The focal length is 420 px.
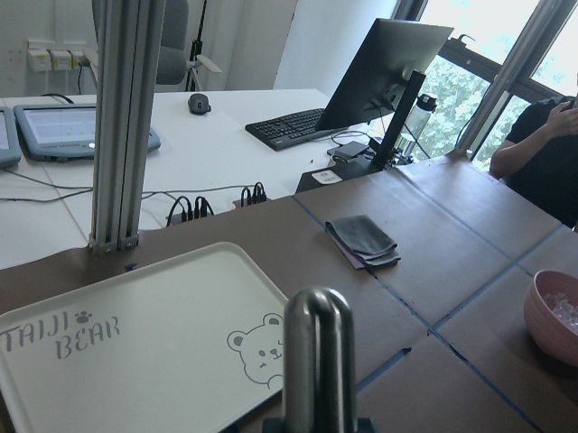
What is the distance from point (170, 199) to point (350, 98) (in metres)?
0.559

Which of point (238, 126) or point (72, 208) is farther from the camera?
point (238, 126)

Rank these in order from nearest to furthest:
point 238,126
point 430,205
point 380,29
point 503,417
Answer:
1. point 503,417
2. point 380,29
3. point 430,205
4. point 238,126

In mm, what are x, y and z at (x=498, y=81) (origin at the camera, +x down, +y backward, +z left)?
(-423, -1289, -644)

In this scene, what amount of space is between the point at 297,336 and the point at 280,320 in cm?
53.8

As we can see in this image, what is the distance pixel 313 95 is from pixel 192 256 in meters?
1.282

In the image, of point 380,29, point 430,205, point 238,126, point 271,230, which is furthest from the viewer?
point 238,126

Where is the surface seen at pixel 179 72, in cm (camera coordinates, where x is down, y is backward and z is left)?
(-73.2, -209.9, 55.1)

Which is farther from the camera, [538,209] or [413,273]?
[538,209]

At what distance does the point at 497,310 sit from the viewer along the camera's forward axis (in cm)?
83.5

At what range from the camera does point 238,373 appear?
1.830ft

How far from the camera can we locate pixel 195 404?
50.6 cm

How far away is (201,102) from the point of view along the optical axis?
53.29 inches

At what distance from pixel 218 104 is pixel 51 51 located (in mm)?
1353

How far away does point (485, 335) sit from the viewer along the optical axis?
2.513 feet

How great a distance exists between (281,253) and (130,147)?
33.2 cm

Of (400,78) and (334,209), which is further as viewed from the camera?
(400,78)

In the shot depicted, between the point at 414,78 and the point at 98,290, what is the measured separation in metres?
1.005

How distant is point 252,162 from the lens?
1.210m

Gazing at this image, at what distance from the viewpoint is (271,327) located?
63.4 centimetres

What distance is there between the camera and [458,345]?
72.4cm

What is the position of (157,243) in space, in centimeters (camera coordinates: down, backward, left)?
(4.0, -69.9, 21.9)

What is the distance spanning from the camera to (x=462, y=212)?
3.720 ft
